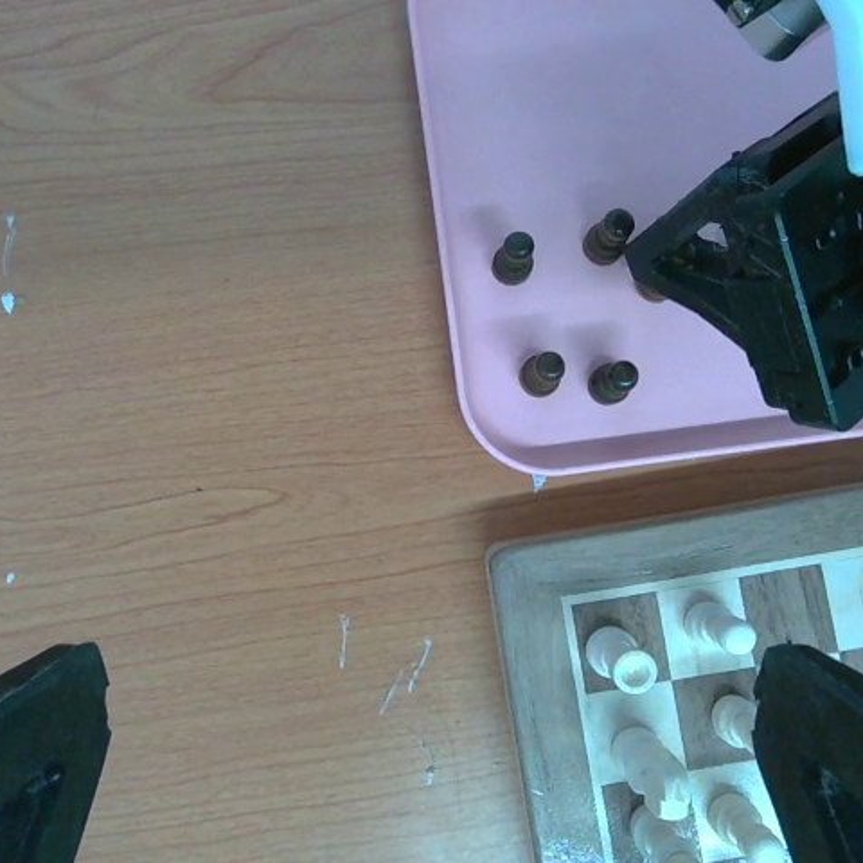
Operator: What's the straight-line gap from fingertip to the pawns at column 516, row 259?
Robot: 0.188 m
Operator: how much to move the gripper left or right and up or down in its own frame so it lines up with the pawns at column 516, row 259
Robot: 0.030 m to the right and 0.022 m up
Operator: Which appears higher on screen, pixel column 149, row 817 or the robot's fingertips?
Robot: the robot's fingertips
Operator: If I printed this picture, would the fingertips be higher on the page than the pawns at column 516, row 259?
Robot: no
